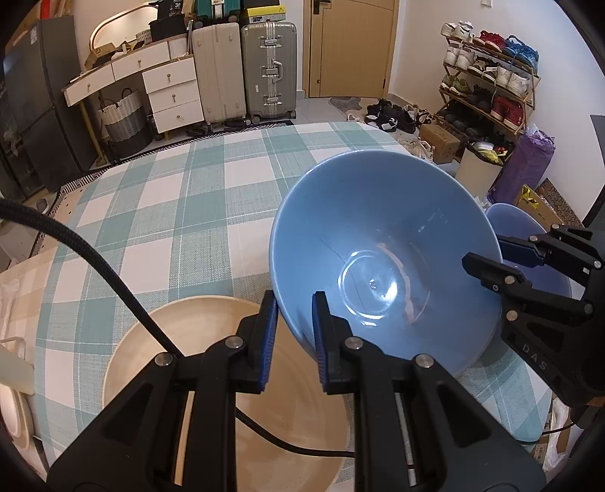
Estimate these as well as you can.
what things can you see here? there are bowls, a plate, a checkered tablecloth, robot grippers, a black cable, suitcases, a white desk with drawers, a door and a rack of shoes.
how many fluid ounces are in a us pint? 16 fluid ounces
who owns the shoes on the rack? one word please unknown
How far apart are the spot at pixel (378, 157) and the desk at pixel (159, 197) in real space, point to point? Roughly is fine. 0.4m
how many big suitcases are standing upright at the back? there are two big suitcases standing at the back.
